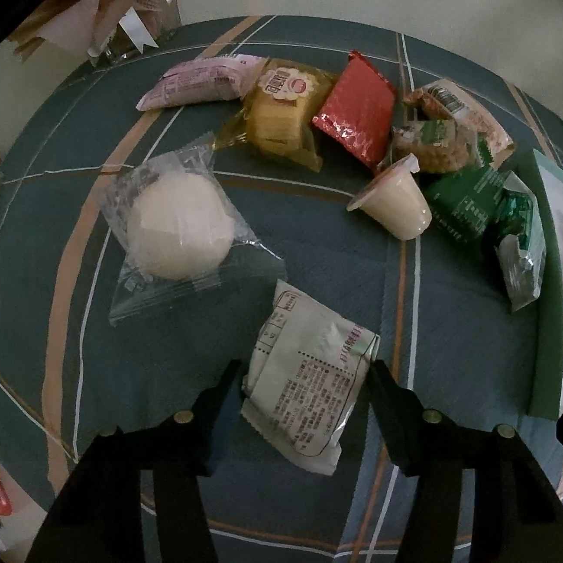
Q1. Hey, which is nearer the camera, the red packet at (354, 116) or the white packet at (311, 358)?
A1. The white packet sits closer.

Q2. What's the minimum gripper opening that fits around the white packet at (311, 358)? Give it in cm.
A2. 4.9 cm, roughly.

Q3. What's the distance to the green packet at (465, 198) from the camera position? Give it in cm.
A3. It's about 13.2 cm away.

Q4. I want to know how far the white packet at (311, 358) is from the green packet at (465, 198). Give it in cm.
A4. About 13.0 cm apart.

